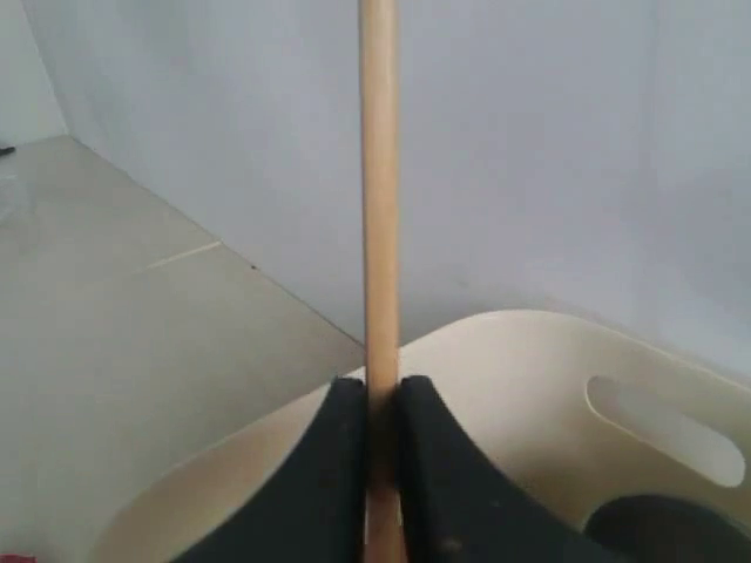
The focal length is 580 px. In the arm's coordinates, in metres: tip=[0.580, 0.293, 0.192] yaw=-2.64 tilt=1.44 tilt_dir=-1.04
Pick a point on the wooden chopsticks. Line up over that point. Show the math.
Wooden chopsticks: at (379, 176)
Where the gripper would land: (380, 420)
Gap right in the picture ≈ 0.007 m
Gap up in the picture ≈ 0.008 m
Picture right, in the arm's axes = (cos(yaw), sin(yaw)) = (cos(-2.64), sin(-2.64)) = (-0.877, -0.481)
Picture up, in the arm's axes = (-sin(yaw), cos(yaw)) = (0.481, -0.877)
Move = gap right × picture right + gap up × picture up = 0.007 × (-0.877, -0.481) + 0.008 × (0.481, -0.877) = (-0.002, -0.010) m
Target = tip + move = (0.580, 0.293) + (-0.002, -0.010) = (0.578, 0.283) m
Distance to move = √((-0.002)² + (-0.010)²) = 0.010 m
Already lined up (within 0.02 m)? 0.010 < 0.02, so yes
